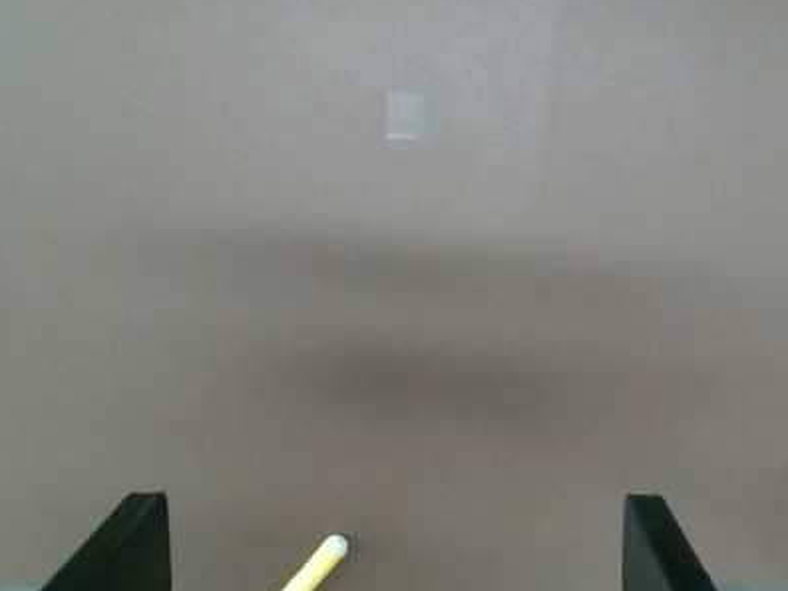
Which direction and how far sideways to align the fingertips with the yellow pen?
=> 6.9 centimetres to the left
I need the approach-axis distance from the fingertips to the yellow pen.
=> 34.8 centimetres
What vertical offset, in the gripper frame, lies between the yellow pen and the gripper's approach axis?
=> 19.6 centimetres down
